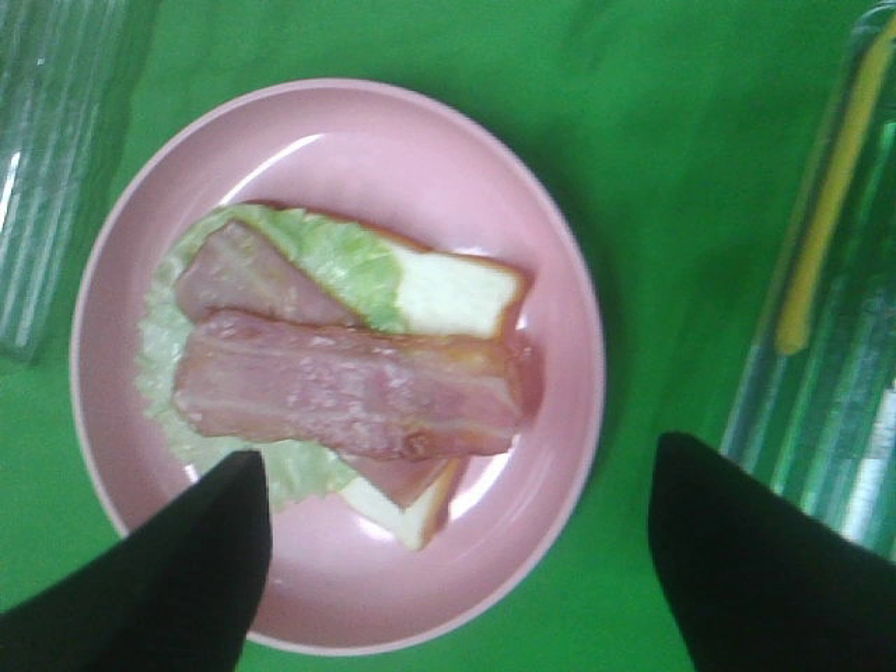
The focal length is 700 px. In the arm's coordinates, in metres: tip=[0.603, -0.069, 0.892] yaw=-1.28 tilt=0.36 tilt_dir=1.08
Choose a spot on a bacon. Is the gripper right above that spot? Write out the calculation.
Bacon: pixel (361, 392)
Going straight down, the gripper lands at: (539, 351)
Gap right in the image ≈ -0.063 m
Gap up in the image ≈ -0.015 m
Image right, in the arm's axes = (cos(yaw), sin(yaw)) = (cos(-1.28), sin(-1.28)) = (0.287, -0.958)
Image up, in the arm's axes = (-sin(yaw), cos(yaw)) = (0.958, 0.287)
Move = gap right * image right + gap up * image up = -0.063 * (0.287, -0.958) + (-0.015) * (0.958, 0.287) = (-0.032, 0.056) m
Target = tip + move = (0.603, -0.069) + (-0.032, 0.056) = (0.571, -0.013) m
Distance to move = sqrt((-0.032)^2 + 0.056^2) = 0.064 m
Lined up (within 0.02 m)? 0.064 >= 0.02, so no
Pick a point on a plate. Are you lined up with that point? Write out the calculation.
Plate: pixel (378, 153)
Going straight down, the gripper lands at: (539, 351)
Gap right in the image ≈ -0.067 m
Gap up in the image ≈ 0.076 m
Image right, in the arm's axes = (cos(yaw), sin(yaw)) = (cos(-1.28), sin(-1.28)) = (0.287, -0.958)
Image up, in the arm's axes = (-sin(yaw), cos(yaw)) = (0.958, 0.287)
Move = gap right * image right + gap up * image up = -0.067 * (0.287, -0.958) + 0.076 * (0.958, 0.287) = (0.054, 0.086) m
Target = tip + move = (0.603, -0.069) + (0.054, 0.086) = (0.657, 0.017) m
Distance to move = sqrt(0.054^2 + 0.086^2) = 0.102 m
Lined up (within 0.02 m)? 0.102 >= 0.02, so no
